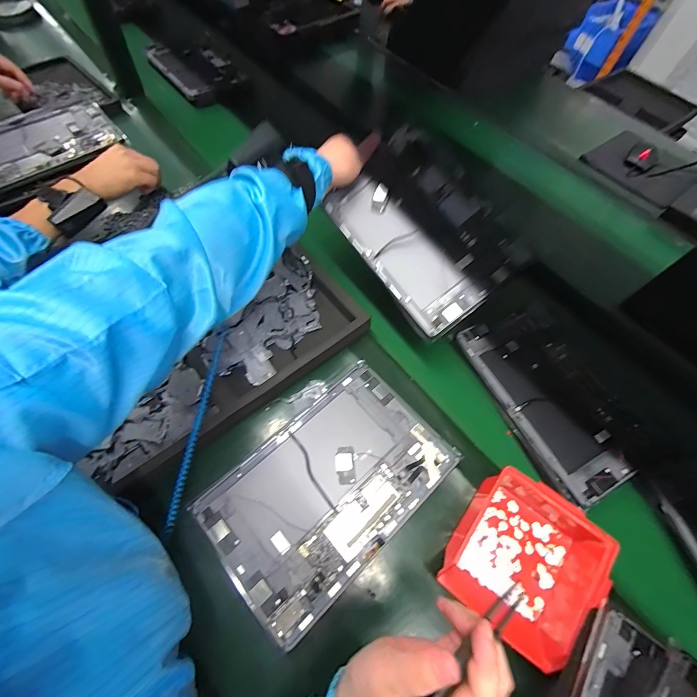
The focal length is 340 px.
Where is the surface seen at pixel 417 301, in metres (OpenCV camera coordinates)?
(0.087, -0.059, 0.432)

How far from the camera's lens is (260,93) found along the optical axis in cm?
82.3

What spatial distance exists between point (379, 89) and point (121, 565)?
48.55 inches

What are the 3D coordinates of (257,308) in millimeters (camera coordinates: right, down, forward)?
(-127, -56, 480)

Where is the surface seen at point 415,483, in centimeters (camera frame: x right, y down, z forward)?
(7.5, 15.2, 38.6)

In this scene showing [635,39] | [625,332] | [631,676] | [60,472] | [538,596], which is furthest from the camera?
[635,39]

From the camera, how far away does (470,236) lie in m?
0.426

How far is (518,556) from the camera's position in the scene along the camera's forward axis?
1.233ft

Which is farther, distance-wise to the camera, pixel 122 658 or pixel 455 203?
pixel 455 203

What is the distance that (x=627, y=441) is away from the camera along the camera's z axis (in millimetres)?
432

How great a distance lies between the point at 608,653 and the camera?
0.271 metres

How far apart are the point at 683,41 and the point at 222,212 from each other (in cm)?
236.2

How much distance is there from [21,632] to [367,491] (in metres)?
0.283

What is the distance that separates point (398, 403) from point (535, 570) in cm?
22.9

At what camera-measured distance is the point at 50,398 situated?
18.4 cm

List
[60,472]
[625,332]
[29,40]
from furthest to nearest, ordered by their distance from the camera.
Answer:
[29,40]
[625,332]
[60,472]

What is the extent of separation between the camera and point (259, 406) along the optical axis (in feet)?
1.411

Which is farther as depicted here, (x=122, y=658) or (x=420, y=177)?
(x=420, y=177)

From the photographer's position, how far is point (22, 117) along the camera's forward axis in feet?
1.938

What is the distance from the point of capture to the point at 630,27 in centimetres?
168.6

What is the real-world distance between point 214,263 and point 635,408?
21.42 inches

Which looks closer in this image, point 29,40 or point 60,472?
point 60,472

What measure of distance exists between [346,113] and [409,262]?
85.4cm
